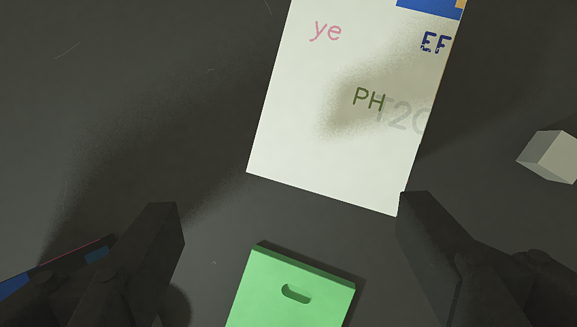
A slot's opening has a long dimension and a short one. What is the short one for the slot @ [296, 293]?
approximately 0.5 inches
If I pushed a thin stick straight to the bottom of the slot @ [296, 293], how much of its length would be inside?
approximately 0.3 inches
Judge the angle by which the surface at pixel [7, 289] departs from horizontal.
approximately 90°
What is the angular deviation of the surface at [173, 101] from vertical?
approximately 90°
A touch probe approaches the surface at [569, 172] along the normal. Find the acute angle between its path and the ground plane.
approximately 90°
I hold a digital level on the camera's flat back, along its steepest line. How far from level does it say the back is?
approximately 9°
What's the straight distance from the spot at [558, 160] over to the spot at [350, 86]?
approximately 6.8 inches
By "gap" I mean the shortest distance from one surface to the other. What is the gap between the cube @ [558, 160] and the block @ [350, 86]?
approximately 3.9 inches
